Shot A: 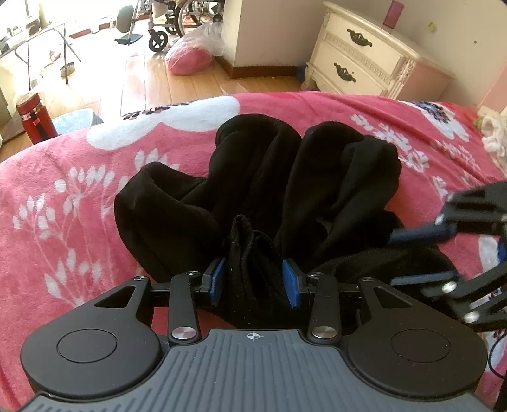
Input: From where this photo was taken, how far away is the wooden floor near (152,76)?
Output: 44.9 inches
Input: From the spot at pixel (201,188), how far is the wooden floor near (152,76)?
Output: 53.4 inches
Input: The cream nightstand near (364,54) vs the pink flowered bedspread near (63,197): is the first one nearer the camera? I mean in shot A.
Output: no
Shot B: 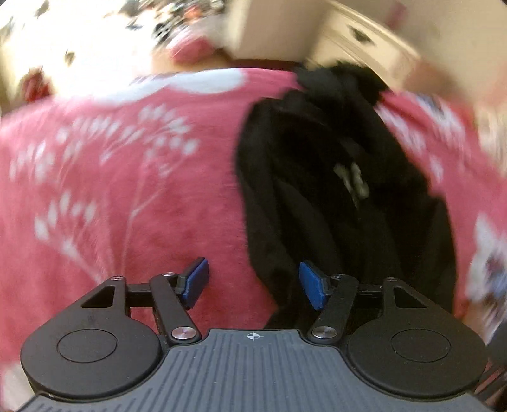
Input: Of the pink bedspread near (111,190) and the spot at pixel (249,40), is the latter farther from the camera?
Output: yes
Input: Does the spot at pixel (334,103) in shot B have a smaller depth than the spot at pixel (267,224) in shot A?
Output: no
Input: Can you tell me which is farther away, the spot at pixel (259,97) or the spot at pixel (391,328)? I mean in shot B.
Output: the spot at pixel (259,97)
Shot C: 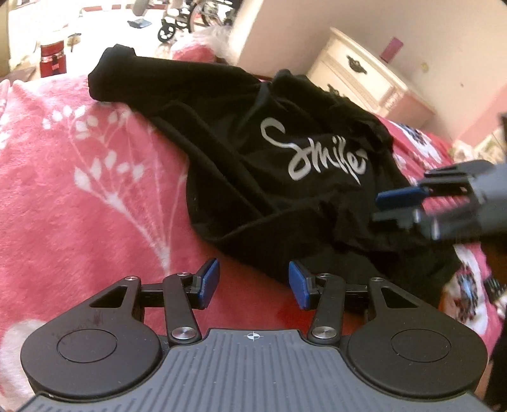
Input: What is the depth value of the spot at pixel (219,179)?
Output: 7.5 inches
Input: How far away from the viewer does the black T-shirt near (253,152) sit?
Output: 9.5 inches
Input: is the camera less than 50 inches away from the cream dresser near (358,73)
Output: yes
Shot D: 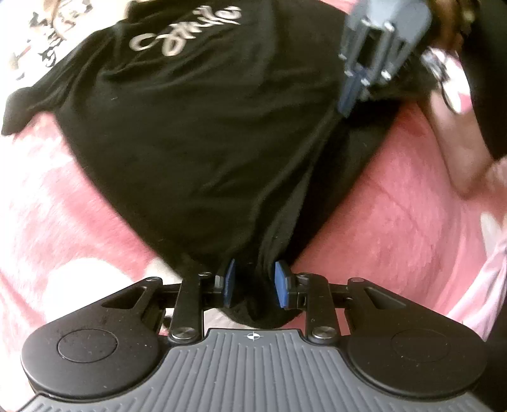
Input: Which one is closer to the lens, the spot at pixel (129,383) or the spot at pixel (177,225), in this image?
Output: the spot at pixel (129,383)
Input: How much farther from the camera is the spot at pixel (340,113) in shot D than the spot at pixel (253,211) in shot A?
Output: 2.3 inches
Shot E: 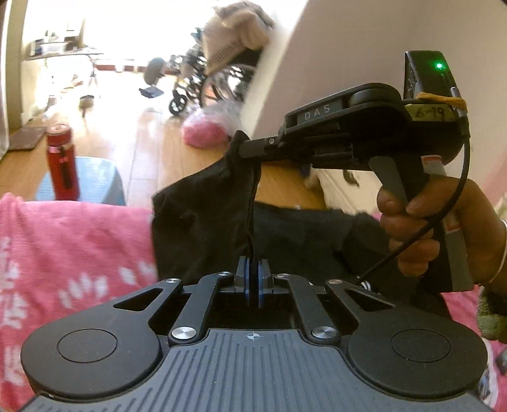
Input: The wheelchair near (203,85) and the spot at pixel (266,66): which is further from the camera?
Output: the wheelchair near (203,85)
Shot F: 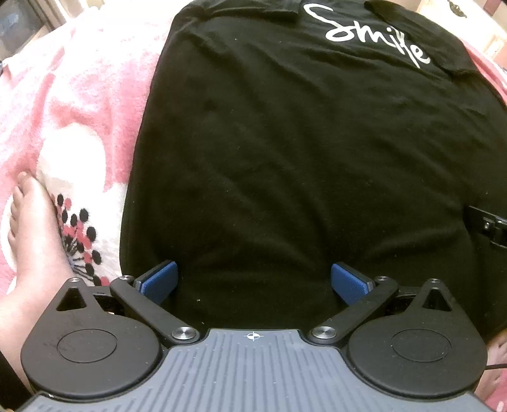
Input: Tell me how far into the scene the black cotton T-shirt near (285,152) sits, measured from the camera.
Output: 6.4 inches
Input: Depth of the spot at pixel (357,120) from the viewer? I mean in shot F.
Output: 6.6 inches
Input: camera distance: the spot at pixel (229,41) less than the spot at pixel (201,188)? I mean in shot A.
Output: no
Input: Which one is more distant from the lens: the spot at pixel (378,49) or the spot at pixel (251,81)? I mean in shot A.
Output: the spot at pixel (251,81)
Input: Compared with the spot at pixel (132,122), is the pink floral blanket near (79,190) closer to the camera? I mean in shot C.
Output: yes
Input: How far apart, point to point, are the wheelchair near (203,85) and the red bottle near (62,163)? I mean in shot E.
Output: 47.1 inches
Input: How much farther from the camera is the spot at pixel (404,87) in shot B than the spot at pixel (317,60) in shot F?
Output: 19.0 inches
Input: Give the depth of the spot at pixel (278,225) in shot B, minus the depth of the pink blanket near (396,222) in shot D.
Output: -1.9 inches
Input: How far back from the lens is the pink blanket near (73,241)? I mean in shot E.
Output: 7.7 inches
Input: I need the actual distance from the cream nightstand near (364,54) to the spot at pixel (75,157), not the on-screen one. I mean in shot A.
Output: 38.9 inches
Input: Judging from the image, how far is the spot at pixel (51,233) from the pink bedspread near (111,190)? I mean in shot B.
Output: 2.4 inches
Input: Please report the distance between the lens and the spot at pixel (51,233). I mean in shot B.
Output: 5.2 inches
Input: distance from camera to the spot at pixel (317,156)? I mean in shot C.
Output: 10.8 inches
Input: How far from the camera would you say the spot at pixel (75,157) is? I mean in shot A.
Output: 8.1 inches
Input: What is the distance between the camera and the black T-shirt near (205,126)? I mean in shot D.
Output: 8.0 inches
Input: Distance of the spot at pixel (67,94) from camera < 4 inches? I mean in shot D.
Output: no
